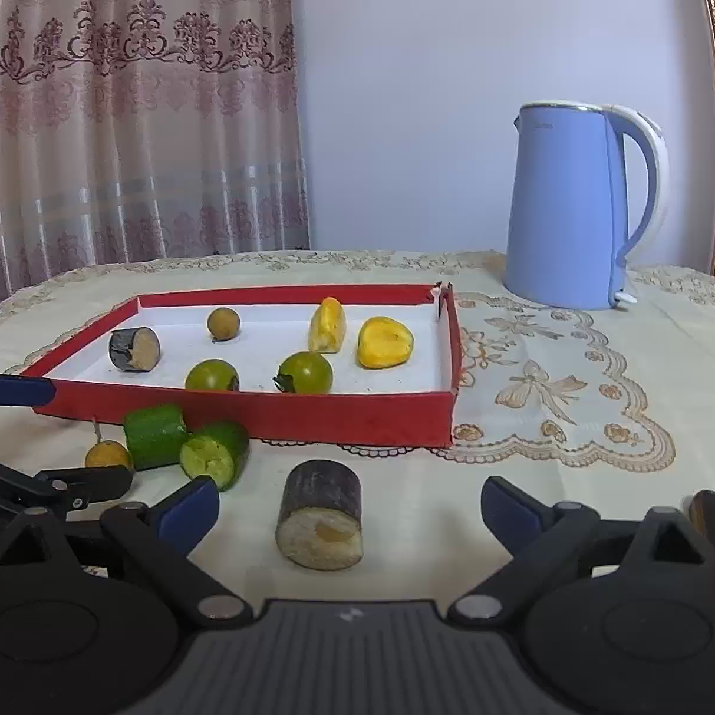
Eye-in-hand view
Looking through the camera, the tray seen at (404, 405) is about 22.0cm away.
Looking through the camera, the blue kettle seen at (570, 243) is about 40.8cm away.
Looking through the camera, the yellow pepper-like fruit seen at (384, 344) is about 31.0cm away.
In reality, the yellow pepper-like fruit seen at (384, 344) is 4.0cm wide.
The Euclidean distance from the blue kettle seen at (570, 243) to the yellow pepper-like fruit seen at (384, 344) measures 25.8cm.
